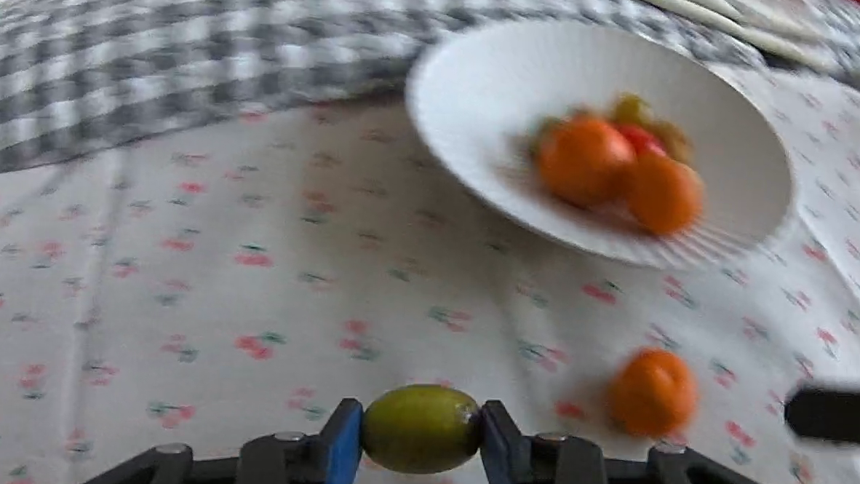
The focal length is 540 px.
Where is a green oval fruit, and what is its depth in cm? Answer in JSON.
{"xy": [419, 431], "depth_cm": 13.8}
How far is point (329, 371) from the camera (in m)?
0.212
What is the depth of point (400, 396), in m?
0.145
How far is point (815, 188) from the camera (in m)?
0.297
